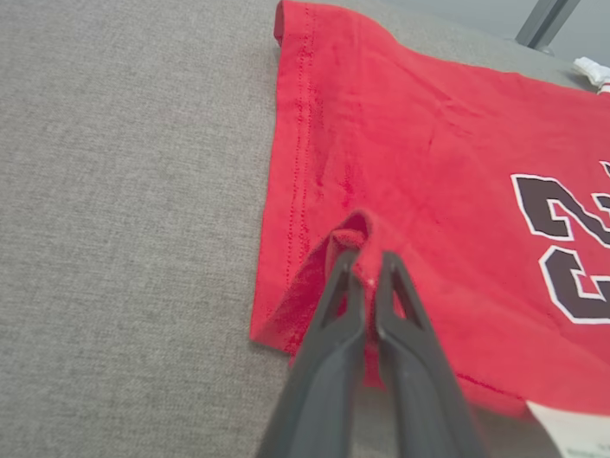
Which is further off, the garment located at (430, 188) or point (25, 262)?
the garment located at (430, 188)
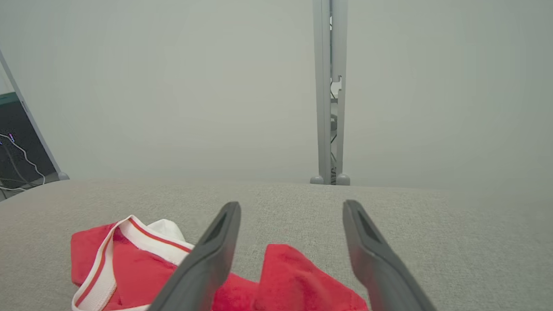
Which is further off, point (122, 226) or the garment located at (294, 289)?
point (122, 226)
